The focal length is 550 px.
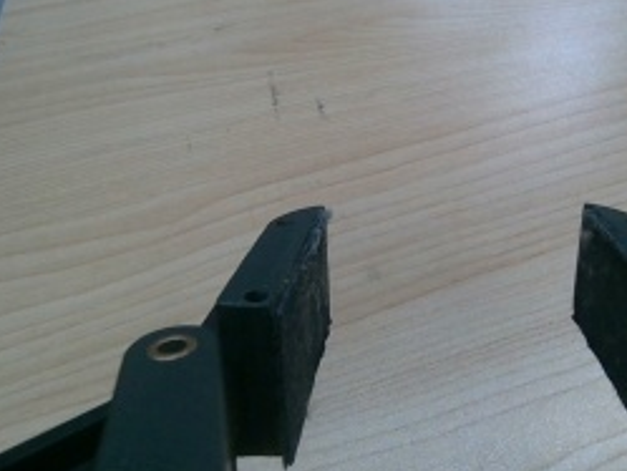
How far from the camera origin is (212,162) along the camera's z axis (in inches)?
10.00

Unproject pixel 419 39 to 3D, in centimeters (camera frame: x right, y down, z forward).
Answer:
(5.8, -10.8, 29.1)

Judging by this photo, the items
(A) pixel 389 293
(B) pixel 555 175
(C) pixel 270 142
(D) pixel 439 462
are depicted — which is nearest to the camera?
(D) pixel 439 462

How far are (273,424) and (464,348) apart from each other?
0.374 feet

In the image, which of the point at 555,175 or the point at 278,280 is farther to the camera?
the point at 555,175

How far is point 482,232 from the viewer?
205 millimetres

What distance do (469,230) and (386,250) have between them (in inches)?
1.32

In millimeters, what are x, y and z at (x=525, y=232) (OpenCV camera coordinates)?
(82, -1, 202)

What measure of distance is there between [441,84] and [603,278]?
0.20 metres

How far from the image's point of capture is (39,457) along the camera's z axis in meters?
0.07

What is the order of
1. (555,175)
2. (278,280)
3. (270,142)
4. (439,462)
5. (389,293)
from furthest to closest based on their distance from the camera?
(270,142) > (555,175) > (389,293) > (439,462) > (278,280)

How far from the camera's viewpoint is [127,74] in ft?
1.01

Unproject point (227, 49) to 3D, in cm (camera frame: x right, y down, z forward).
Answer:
(-4.6, -10.3, 31.0)

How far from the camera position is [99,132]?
28.0cm

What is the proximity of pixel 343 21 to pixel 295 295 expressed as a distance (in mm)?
265

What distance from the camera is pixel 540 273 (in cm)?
19.0

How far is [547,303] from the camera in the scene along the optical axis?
18.2cm

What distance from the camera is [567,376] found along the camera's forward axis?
6.51 inches

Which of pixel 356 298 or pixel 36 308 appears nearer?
pixel 356 298

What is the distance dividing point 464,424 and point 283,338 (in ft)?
0.36

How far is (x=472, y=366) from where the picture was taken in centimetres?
17.3

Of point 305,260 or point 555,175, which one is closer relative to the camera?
point 305,260

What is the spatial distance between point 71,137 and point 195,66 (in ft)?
0.23
